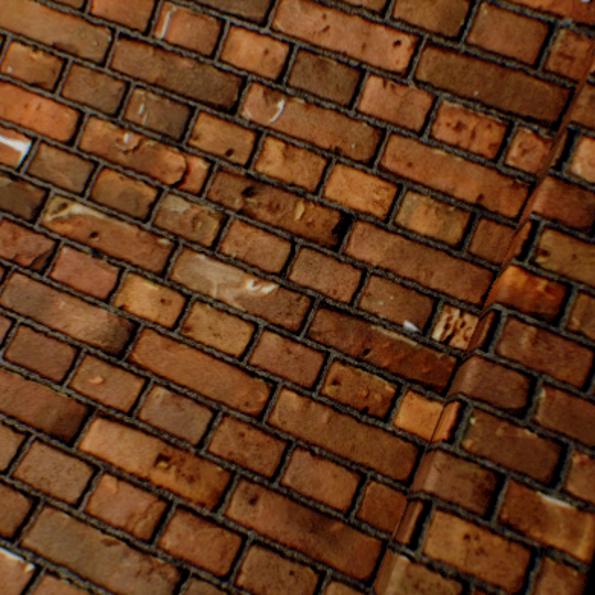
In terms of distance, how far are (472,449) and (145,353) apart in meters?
0.66

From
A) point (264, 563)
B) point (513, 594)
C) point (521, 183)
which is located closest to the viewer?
point (513, 594)

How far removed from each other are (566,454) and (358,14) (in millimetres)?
915

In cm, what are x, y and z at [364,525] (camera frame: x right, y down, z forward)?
(13, 43, 87)

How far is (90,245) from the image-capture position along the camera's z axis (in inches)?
43.5

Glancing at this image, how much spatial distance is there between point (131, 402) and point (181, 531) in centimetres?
27

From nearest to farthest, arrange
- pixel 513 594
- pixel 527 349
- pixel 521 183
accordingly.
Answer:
pixel 513 594, pixel 527 349, pixel 521 183

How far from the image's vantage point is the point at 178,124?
111 centimetres

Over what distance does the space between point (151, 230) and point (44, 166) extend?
0.94ft

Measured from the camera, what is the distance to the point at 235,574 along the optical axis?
2.82 ft

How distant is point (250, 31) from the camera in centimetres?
107

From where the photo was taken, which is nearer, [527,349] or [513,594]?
[513,594]

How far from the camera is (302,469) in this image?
3.00 ft

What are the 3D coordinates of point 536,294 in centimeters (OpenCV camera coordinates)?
(40, 0, 78)

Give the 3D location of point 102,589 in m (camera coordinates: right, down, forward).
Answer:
(-0.34, 0.52, 0.87)

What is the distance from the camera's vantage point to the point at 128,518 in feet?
3.01

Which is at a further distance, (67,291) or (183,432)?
(67,291)

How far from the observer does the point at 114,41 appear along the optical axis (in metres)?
1.15

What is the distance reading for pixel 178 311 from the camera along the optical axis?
1.04 meters

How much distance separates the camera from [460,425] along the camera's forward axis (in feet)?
2.45

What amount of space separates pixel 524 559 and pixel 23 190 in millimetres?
1213

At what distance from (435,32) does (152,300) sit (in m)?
0.78

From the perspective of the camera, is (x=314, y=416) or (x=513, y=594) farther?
(x=314, y=416)
